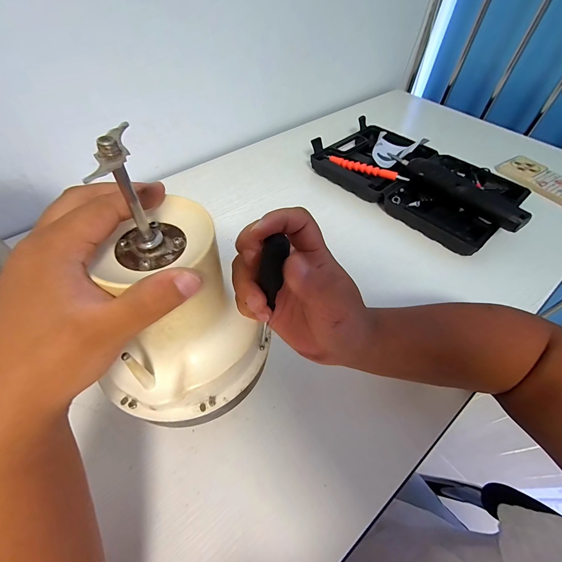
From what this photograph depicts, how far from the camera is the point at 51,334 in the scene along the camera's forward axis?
4.83 inches

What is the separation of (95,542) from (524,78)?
1.16 m

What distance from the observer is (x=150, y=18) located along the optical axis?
1.28m

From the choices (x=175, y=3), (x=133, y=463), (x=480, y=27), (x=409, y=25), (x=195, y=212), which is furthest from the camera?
(x=175, y=3)

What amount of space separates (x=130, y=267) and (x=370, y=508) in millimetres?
293

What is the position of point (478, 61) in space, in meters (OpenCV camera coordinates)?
(0.551, -0.612, 0.788)

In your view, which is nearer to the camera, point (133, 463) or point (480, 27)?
point (133, 463)

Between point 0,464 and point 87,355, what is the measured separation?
0.179 ft

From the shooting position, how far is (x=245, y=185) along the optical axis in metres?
0.56

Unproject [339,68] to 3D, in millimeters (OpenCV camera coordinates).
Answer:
(238, -856, 1141)

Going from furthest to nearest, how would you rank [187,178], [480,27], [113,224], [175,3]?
[175,3]
[480,27]
[187,178]
[113,224]

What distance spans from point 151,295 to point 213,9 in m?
1.65

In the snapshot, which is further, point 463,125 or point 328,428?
point 463,125

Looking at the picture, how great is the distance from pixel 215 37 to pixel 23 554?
5.716 ft

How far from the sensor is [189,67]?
142.5 centimetres

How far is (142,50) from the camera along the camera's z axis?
1379 millimetres

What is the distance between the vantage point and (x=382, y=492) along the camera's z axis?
0.27m

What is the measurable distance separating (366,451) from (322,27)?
1417 millimetres

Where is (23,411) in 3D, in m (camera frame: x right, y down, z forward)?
(-0.109, 0.055, 0.120)

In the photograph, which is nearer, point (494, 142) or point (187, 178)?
point (187, 178)

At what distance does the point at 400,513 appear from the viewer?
36.0 cm

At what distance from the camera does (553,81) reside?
703 mm

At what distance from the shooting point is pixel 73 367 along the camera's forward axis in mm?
127
